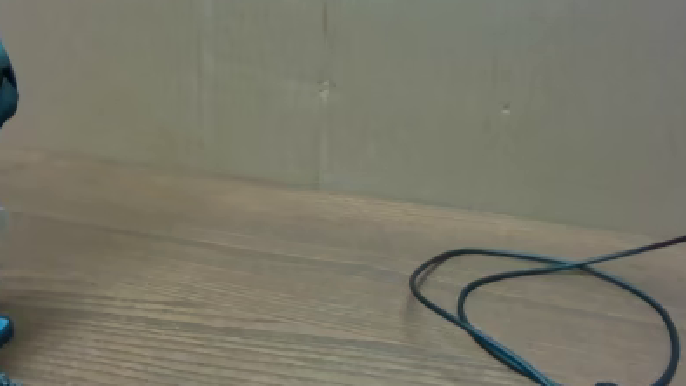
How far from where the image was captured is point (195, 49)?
634mm

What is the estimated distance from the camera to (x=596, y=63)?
0.546m

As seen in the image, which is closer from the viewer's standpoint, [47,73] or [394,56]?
[394,56]

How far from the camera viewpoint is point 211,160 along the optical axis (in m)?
0.678

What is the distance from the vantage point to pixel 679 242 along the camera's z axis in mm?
568

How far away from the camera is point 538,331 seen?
0.425 m

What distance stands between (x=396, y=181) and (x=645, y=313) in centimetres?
27.5

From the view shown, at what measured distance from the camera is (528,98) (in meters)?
0.571

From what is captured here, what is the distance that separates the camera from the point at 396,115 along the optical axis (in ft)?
1.993

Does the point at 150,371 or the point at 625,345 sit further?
the point at 625,345

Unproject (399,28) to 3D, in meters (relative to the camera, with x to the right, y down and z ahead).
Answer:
(0.056, -0.166, 0.577)

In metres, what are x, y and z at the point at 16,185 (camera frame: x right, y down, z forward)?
(-0.379, -0.009, 0.632)

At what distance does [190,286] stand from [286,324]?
9.5 cm

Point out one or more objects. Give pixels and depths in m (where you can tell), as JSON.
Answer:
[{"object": "cable", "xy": [577, 268]}, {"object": "cardboard wall", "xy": [457, 33], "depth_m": 0.566}]

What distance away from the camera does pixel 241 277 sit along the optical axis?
0.474 metres

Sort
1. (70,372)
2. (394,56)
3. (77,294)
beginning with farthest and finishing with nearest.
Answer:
(394,56) → (77,294) → (70,372)

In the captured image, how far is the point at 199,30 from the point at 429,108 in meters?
0.268

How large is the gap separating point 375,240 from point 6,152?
523 millimetres
